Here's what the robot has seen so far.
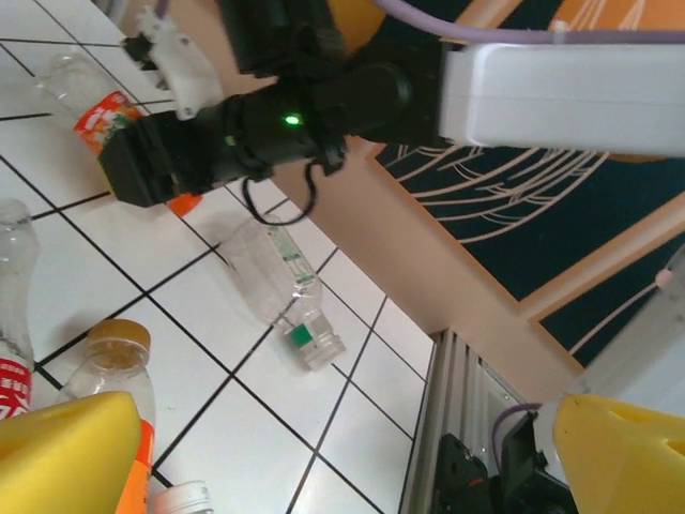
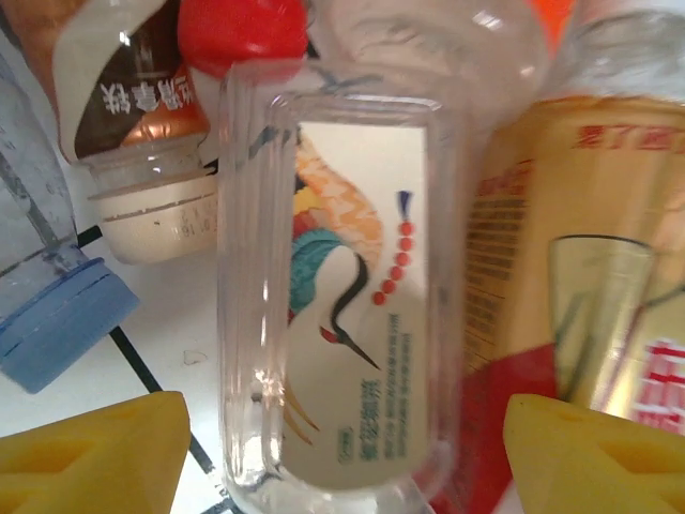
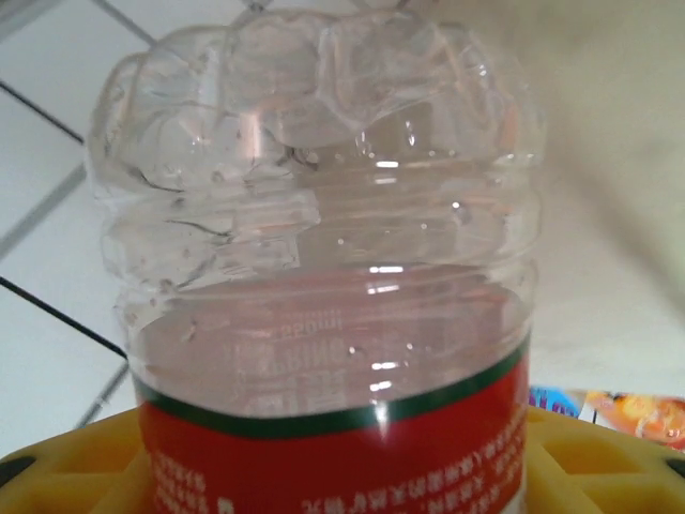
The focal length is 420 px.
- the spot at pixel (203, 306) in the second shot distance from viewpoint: 5.4 in
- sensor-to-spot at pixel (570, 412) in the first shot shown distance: 3.5 in
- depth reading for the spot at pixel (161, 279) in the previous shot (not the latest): 5.3 in
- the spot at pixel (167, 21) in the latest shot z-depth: 13.3 in
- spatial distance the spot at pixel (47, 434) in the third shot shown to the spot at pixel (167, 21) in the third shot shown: 12.1 in
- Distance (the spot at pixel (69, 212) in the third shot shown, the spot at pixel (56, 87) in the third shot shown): 3.6 in
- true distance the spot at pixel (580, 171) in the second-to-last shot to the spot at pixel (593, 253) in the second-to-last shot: 0.8 in
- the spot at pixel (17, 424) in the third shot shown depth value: 9.2 in
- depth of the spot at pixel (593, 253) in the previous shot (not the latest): 3.8 in
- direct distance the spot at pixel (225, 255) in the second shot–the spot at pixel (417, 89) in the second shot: 2.1 in
